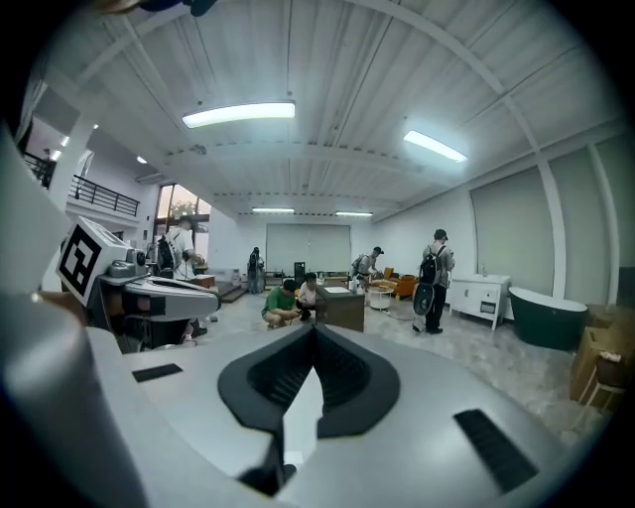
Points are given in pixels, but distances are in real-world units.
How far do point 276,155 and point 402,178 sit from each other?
261.6 cm

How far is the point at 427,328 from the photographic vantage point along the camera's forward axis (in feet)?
6.604

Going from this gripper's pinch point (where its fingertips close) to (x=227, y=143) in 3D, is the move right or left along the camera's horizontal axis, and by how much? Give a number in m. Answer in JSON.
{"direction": "left", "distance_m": 1.348}

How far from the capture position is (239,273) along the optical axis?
5373 millimetres

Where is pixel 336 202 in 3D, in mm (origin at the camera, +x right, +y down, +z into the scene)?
(564, -1416, 4232)

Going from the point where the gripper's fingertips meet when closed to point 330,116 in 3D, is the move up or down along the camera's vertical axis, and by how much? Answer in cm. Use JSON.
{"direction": "up", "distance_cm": 170.9}

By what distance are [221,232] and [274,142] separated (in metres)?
4.820

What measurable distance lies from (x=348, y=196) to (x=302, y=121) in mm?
2743

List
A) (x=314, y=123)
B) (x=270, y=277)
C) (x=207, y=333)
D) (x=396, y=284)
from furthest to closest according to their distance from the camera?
1. (x=270, y=277)
2. (x=396, y=284)
3. (x=207, y=333)
4. (x=314, y=123)

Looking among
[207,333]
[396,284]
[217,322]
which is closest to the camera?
[207,333]

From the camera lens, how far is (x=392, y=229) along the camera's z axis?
4.971 m

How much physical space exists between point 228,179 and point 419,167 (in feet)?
12.708

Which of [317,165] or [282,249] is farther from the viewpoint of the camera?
[282,249]

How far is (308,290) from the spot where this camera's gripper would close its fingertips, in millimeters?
2636

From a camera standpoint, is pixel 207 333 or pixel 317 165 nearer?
pixel 207 333

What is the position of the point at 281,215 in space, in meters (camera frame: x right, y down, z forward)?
(-1.411, -1.389, 5.666)

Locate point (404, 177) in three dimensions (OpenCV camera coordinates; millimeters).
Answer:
(1881, -1612, 2789)

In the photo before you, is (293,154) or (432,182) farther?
(432,182)

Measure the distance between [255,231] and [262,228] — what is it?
0.299 metres

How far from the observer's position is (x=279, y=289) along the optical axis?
225.6 cm

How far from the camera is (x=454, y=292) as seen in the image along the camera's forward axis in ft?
8.593

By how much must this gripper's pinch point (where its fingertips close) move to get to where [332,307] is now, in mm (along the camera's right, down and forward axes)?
(185, 592, 1561)

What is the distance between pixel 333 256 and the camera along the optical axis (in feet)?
19.180

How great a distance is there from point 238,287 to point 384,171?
5627 mm

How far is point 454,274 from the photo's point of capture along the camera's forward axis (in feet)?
8.679

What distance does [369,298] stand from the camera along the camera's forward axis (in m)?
3.551

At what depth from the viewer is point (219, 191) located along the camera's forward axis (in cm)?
337.8
